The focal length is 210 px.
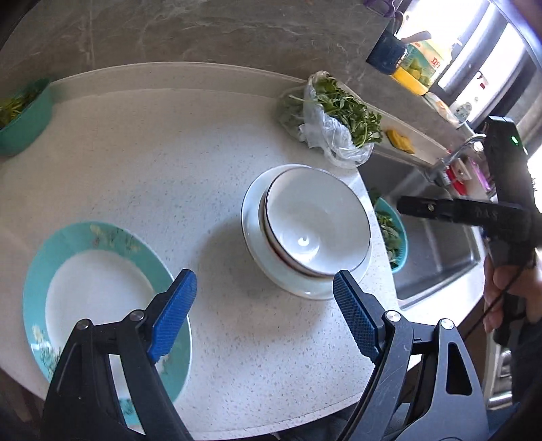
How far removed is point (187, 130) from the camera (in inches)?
11.33

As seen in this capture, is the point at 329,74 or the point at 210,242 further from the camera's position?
the point at 329,74

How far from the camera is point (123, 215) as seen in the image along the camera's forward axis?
0.664 ft

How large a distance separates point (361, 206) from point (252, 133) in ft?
0.684

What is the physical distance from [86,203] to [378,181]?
2.372 feet

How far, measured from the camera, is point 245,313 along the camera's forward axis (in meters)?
0.197

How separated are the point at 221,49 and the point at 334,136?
0.269 meters

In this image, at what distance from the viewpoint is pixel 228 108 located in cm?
33.9

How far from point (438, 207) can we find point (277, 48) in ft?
1.253

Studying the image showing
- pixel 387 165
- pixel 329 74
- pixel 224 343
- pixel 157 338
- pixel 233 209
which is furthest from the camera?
pixel 387 165

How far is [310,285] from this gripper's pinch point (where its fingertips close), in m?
0.072

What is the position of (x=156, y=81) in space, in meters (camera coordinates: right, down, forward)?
(-0.210, -0.277, 0.306)

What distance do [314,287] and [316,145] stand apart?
0.773 feet

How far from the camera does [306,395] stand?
0.165 m

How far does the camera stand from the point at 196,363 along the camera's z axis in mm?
159

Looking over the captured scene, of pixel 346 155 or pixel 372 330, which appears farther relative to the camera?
pixel 346 155

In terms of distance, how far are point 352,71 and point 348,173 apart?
261 mm

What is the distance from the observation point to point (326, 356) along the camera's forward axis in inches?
7.63

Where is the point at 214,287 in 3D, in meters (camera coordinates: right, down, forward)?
(-0.049, 0.068, 0.202)

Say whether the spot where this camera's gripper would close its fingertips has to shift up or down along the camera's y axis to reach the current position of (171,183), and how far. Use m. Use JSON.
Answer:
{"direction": "up", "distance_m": 0.082}

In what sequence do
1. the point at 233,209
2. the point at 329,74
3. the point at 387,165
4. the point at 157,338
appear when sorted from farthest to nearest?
the point at 387,165
the point at 329,74
the point at 233,209
the point at 157,338

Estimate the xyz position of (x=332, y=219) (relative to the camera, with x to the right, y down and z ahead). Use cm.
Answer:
(7.9, -0.1, 23.1)

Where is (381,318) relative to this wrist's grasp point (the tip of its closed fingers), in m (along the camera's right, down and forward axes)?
(0.049, 0.005, -0.061)

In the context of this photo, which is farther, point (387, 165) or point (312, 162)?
point (387, 165)

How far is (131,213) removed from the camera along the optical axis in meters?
0.207

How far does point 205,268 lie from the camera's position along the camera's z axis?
208 mm

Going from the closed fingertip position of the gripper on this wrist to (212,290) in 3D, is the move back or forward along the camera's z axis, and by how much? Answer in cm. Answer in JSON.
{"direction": "forward", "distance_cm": 6.9}
